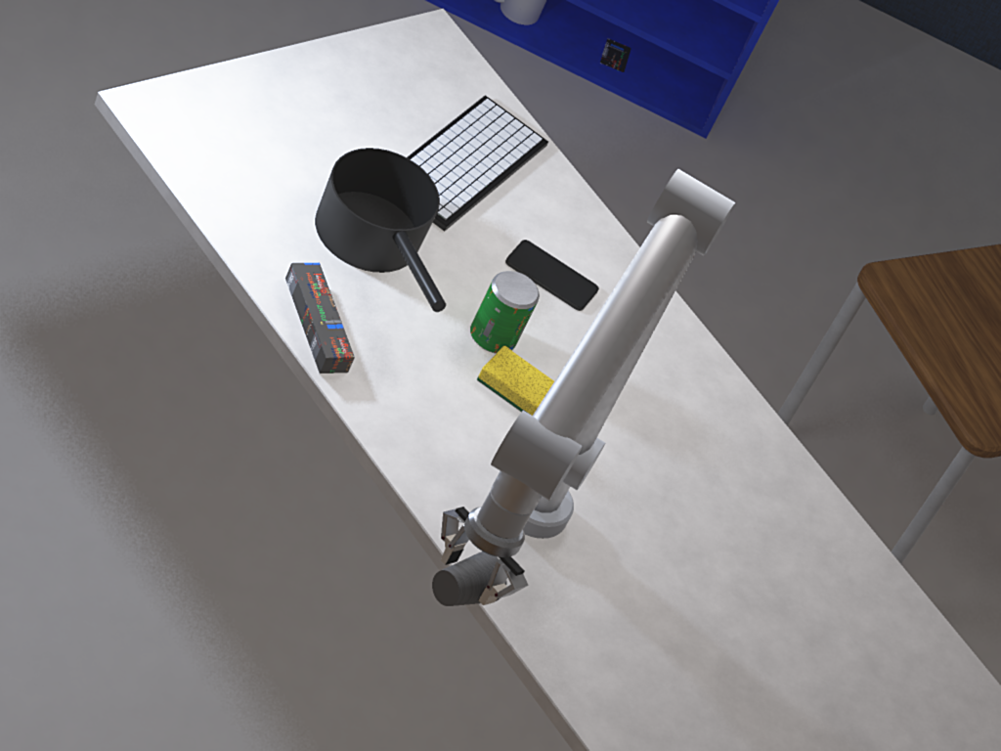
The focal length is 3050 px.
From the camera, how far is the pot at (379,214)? 15.2 feet.
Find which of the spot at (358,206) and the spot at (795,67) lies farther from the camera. The spot at (795,67).
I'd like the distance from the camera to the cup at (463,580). 12.4 feet.
